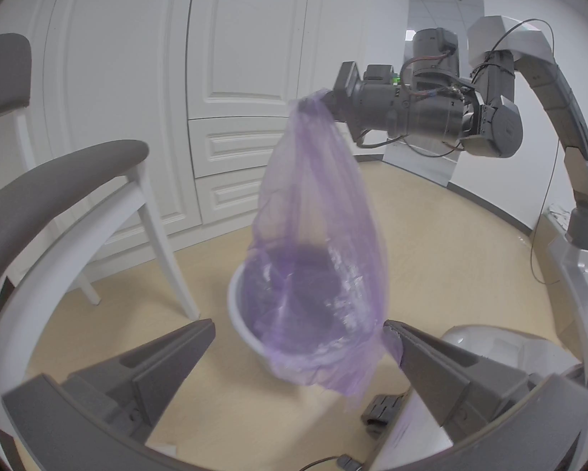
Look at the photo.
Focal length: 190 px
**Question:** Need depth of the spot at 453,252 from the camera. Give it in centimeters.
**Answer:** around 79.2 centimeters

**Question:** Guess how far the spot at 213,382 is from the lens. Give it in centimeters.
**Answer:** around 33.1 centimeters

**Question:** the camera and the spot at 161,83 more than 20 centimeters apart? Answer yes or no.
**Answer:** yes

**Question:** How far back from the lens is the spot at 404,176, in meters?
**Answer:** around 1.830 meters

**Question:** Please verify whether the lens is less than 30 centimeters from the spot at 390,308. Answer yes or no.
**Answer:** no

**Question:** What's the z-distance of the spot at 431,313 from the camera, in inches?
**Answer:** around 20.0 inches

